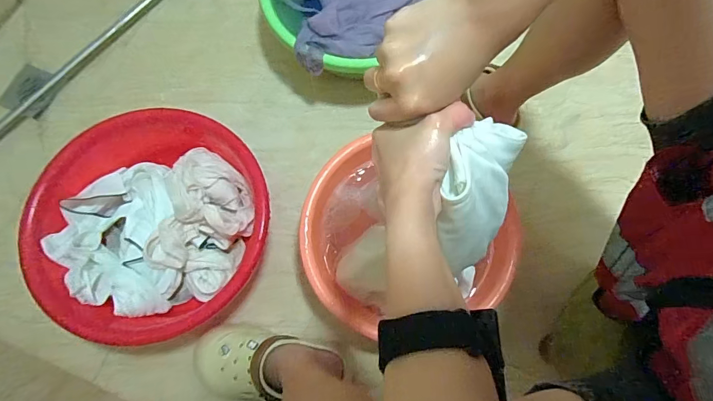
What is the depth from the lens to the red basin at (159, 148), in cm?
67.9
